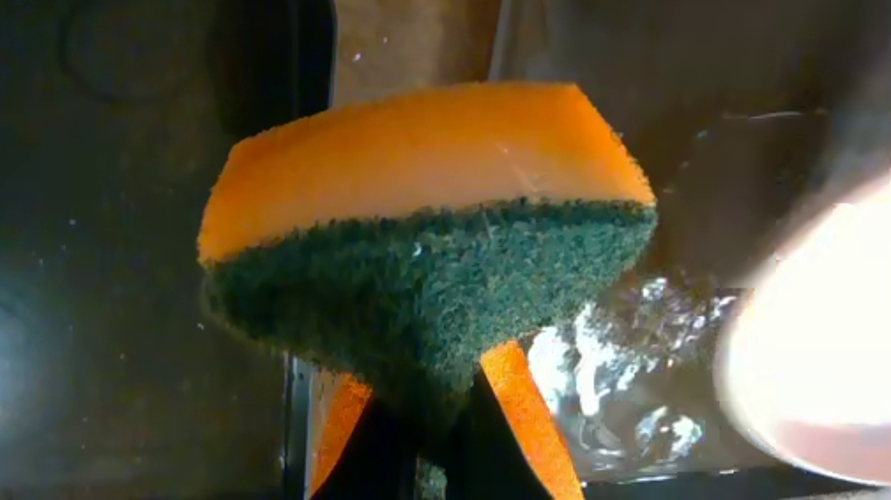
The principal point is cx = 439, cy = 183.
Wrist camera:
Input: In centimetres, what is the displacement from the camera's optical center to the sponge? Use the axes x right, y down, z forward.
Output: -0.1, 0.4, 6.5
